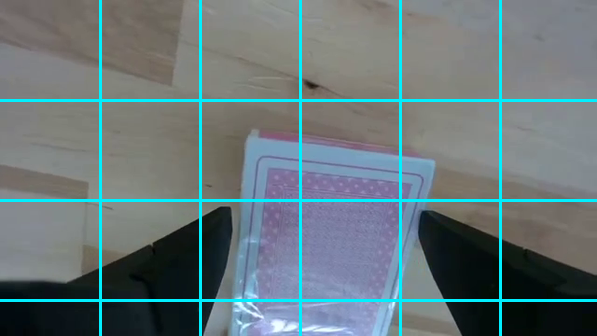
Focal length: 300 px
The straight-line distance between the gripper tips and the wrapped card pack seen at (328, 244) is 0.9 centimetres.
